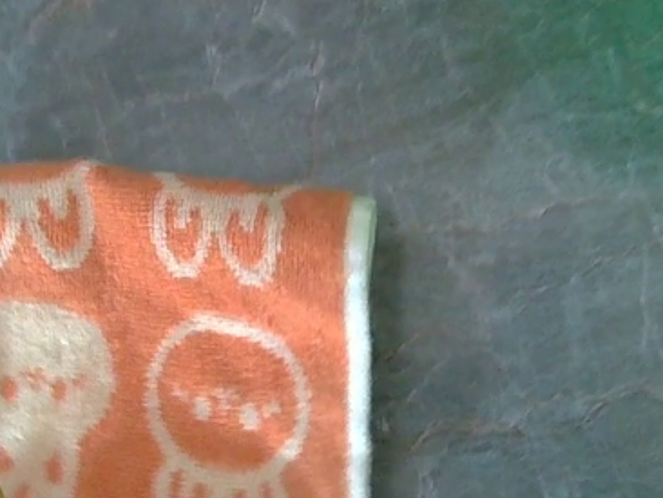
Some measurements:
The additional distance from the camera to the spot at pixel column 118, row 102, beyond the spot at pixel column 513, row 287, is 3.8 cm.
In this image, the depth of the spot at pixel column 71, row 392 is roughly 20.5 cm.
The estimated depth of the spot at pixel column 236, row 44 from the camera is 21.6 cm.
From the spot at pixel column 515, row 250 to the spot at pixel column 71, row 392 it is 13.1 cm.
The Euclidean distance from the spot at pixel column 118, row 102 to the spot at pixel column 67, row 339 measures 7.6 cm.
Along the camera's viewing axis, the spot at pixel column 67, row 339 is 20.6 cm out.
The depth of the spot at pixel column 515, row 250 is 18.9 cm.
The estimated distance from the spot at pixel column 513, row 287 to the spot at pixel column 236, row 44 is 11.0 cm.
